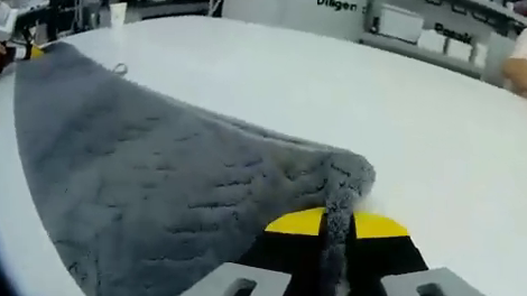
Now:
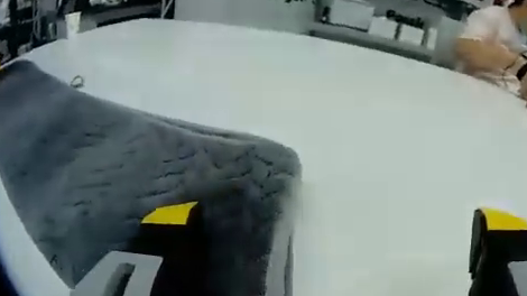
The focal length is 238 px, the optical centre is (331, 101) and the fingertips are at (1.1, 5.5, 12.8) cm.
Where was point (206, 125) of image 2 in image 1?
[267, 127]
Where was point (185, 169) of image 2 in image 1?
[252, 179]
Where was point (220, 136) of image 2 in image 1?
[288, 141]
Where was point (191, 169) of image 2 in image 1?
[259, 179]
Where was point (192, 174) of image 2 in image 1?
[261, 185]
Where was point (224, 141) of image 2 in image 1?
[295, 148]
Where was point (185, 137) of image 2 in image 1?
[248, 140]
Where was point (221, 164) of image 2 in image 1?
[294, 175]
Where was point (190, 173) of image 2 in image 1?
[258, 183]
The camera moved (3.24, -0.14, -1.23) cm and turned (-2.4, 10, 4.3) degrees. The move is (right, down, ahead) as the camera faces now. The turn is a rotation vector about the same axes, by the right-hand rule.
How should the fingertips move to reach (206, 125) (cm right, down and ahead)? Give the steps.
In image 1: (267, 127)
Lens distortion: too large to triangulate
Estimated depth ≈ 20.7 cm
Right of the camera ≈ -12.0 cm
Down from the camera ≈ 2.2 cm
Offset = (right, down, depth) - fingertips = (-12.0, 2.2, 20.7) - (1.1, 5.5, 12.8) = (-13.1, -3.3, 7.9) cm
If I closed now, would that point be between the fingertips? no
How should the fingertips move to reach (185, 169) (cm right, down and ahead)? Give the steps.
In image 1: (252, 179)
Lens distortion: too large to triangulate
Estimated depth ≈ 13.9 cm
Right of the camera ≈ -10.2 cm
Down from the camera ≈ 4.8 cm
Offset = (right, down, depth) - fingertips = (-10.2, 4.8, 13.9) - (1.1, 5.5, 12.8) = (-11.3, -0.7, 1.1) cm
If I closed now, would that point be between the fingertips? no
